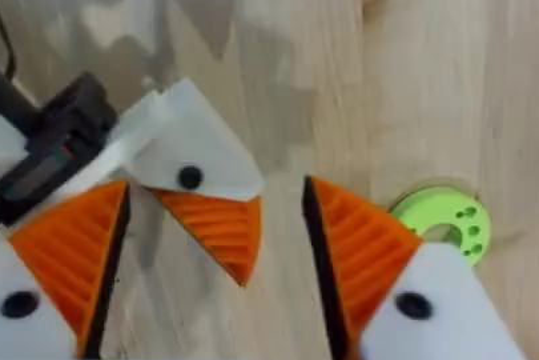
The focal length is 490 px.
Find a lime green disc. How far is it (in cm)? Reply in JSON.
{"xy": [437, 207], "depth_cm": 39.5}
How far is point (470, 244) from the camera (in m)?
0.41
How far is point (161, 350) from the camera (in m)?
0.47
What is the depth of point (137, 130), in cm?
17.8
